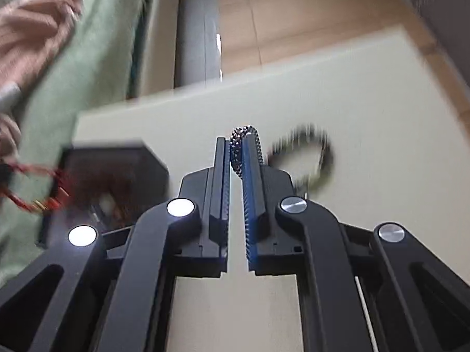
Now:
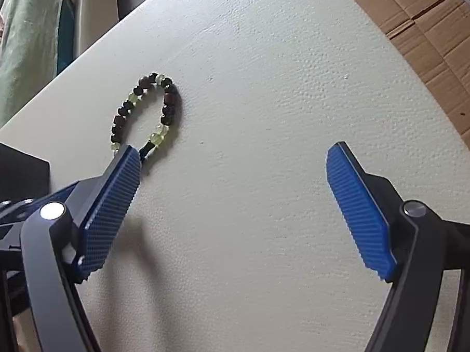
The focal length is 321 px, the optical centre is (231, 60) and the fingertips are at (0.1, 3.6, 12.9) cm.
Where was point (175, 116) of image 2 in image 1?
[326, 165]
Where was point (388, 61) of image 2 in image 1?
out of view
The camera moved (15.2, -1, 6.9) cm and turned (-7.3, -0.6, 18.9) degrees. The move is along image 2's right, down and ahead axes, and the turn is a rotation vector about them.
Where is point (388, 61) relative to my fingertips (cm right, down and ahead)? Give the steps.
In image 1: out of view, so can't triangulate
Depth ≈ 15.6 cm
Right of the camera ≈ 8.3 cm
Down from the camera ≈ 0.0 cm
Offset = (right, down, depth) − fingertips = (8.3, 0.0, 15.6) − (0.1, 3.6, 12.9) = (8.2, -3.6, 2.7) cm
Between the fingers? no
